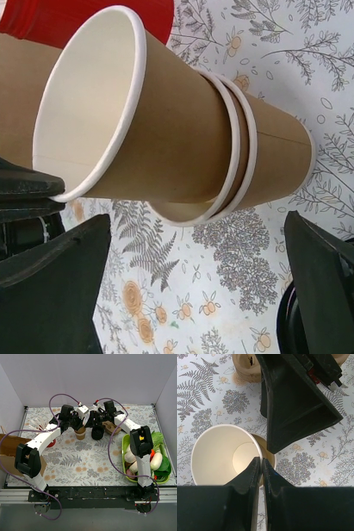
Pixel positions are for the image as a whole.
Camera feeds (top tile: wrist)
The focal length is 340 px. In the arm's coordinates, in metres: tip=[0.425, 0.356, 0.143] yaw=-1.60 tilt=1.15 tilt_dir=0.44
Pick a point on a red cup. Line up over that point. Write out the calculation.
Red cup: pixel (89, 2)
Spot straight below the gripper: (325, 214)
Offset right in the picture ≈ -0.165 m
Offset up in the picture ≈ 0.186 m
Picture right, in the arm's axes = (cos(yaw), sin(yaw)) = (cos(-1.60), sin(-1.60)) = (-0.029, -1.000)
Picture up, in the arm's axes = (-sin(yaw), cos(yaw)) = (1.000, -0.029)
Move = offset right × picture right + offset up × picture up = -0.165 × (-0.029, -1.000) + 0.186 × (1.000, -0.029) = (0.191, 0.160) m
Target = tip + move = (0.425, 0.356) + (0.191, 0.160) = (0.616, 0.516) m
Distance to move = √(0.191² + 0.160²) = 0.249 m
Lined up already (within 0.02 m)? 0.249 ≥ 0.02, so no
